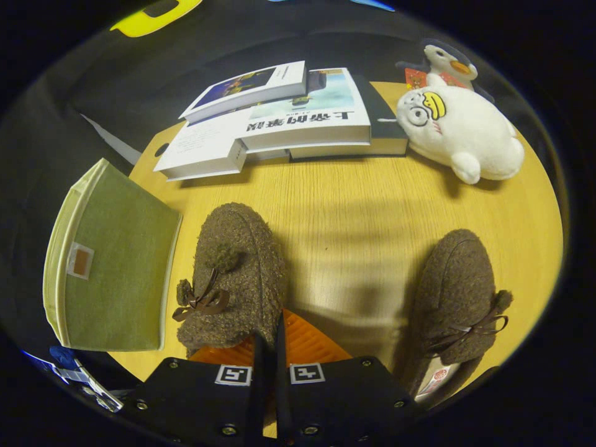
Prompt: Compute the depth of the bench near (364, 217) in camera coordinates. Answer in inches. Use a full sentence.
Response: The distance from the camera to the bench near (364, 217) is 8.9 in.

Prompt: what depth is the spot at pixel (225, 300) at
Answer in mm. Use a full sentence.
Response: The spot at pixel (225, 300) has a depth from the camera of 106 mm.

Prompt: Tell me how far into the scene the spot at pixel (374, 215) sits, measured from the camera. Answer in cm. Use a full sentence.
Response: In camera coordinates, the spot at pixel (374, 215) has a depth of 22.5 cm.

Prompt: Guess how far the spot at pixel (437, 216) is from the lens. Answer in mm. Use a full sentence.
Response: The spot at pixel (437, 216) appears at a camera distance of 203 mm.

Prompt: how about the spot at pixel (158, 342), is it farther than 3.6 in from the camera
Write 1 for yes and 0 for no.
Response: 1

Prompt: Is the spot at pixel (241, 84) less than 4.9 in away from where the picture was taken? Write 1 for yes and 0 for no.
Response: 0

